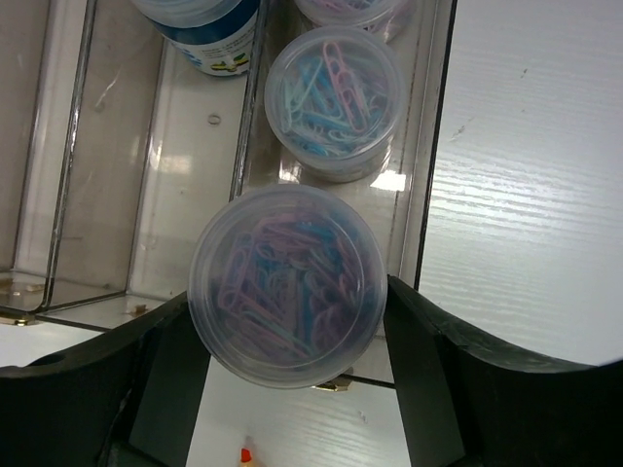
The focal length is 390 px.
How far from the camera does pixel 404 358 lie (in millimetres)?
116

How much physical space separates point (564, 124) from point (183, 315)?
207 millimetres

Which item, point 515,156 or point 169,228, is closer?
point 515,156

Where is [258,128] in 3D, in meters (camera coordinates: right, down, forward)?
(-0.025, -0.049, 0.175)

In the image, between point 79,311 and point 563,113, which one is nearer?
point 79,311

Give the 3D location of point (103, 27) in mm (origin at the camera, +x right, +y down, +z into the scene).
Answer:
(-97, -96, 175)

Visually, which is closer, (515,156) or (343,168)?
(343,168)

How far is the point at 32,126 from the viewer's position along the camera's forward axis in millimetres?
238

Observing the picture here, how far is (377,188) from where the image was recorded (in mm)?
210

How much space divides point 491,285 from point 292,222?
0.447ft

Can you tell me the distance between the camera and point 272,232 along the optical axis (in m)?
0.114

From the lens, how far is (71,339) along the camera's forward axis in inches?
9.20

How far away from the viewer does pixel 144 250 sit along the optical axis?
0.227 metres

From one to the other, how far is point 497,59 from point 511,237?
9.5cm

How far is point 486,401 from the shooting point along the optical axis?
2.40 inches

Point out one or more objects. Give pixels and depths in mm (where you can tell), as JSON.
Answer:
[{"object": "clear jar", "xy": [350, 9]}, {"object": "blue-labelled jar", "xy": [205, 33], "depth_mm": 175}, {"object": "paper-clip jar", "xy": [287, 286], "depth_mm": 114}, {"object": "orange marker", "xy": [245, 453], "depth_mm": 212}]

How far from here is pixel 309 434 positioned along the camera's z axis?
21.3 cm

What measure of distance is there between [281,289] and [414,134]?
0.134 m
